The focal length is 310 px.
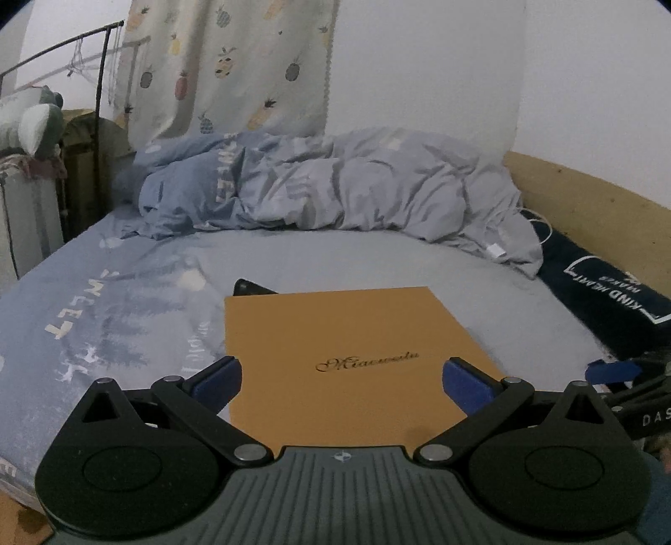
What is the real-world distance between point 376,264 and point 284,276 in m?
0.22

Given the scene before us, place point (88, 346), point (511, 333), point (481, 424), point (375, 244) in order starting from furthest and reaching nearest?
point (375, 244), point (511, 333), point (88, 346), point (481, 424)

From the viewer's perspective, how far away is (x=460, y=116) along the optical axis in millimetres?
1183

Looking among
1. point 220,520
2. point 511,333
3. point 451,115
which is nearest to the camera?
point 220,520

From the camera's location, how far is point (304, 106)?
1.10 metres

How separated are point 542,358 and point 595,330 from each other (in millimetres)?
230

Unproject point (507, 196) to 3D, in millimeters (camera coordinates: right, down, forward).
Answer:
(576, -326, 987)

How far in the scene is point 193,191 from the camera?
732mm

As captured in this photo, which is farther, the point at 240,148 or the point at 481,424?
the point at 240,148

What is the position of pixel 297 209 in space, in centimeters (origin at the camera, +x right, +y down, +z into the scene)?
(-12.6, -20.2, 78.7)

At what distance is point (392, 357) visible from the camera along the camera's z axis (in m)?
0.28

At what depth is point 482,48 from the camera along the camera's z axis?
101.9cm

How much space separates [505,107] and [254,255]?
1.33 metres

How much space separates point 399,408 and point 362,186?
787 mm

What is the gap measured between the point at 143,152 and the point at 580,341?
150.1 cm

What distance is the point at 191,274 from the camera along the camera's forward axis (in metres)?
0.55

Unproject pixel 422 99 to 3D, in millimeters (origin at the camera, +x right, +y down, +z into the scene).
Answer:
(325, -802, 1135)

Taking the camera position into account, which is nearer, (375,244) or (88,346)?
(88,346)

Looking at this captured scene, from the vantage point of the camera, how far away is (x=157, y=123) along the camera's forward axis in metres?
1.00

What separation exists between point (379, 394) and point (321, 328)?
9.7 centimetres

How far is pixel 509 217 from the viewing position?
95.0 cm

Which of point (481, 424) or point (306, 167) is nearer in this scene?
point (481, 424)

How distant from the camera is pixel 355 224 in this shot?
2.917ft
